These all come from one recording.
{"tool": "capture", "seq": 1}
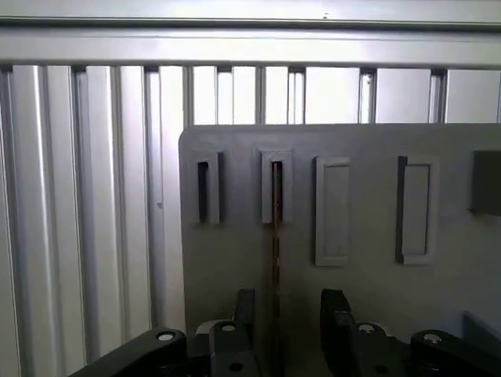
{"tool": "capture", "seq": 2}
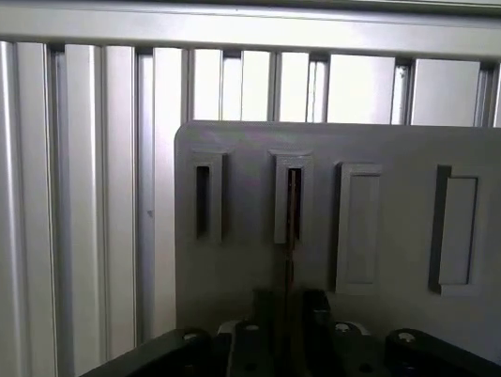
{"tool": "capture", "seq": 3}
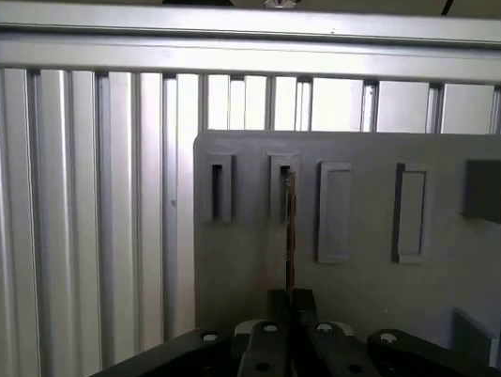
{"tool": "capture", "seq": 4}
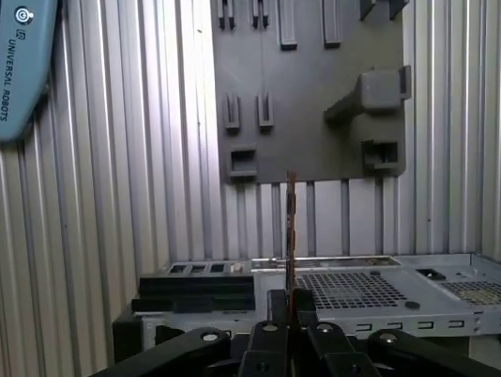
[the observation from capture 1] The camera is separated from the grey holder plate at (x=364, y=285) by 0.20 m.
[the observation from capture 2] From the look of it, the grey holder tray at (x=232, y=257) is 0.17 m from the camera.
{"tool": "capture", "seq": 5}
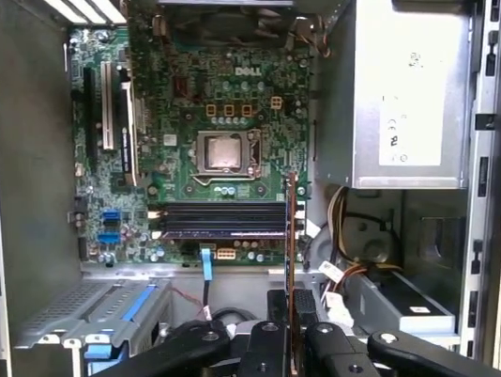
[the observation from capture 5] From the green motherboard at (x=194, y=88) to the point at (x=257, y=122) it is 0.07 m.
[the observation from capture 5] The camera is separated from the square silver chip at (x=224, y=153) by 0.39 m.
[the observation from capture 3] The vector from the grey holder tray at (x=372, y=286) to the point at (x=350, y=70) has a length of 0.13 m.
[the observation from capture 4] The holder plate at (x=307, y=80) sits 0.41 m from the camera.
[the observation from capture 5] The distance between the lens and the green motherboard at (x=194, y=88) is 0.39 m.
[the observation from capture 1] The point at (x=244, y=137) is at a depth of 0.20 m.
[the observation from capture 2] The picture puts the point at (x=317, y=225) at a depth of 0.17 m.
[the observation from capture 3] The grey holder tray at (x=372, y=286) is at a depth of 0.22 m.
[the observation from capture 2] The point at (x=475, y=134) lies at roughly 0.16 m from the camera.
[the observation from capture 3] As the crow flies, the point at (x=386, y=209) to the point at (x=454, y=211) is 0.04 m.
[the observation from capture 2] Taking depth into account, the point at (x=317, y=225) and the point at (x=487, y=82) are 0.10 m apart.
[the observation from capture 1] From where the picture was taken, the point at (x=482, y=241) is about 0.20 m away.
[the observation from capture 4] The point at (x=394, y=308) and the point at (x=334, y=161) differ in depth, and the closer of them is the point at (x=394, y=308).
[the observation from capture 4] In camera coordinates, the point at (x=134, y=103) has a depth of 0.41 m.
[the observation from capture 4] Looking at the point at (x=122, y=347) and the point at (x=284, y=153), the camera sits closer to the point at (x=122, y=347).
